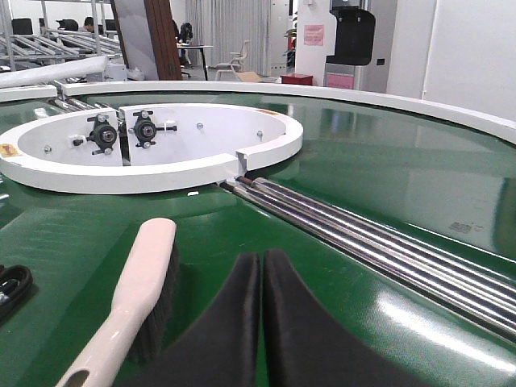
**Question:** Find: distance between gripper tips and the broom @ column 141, row 275.
**Answer:** It measures 23.5 centimetres.

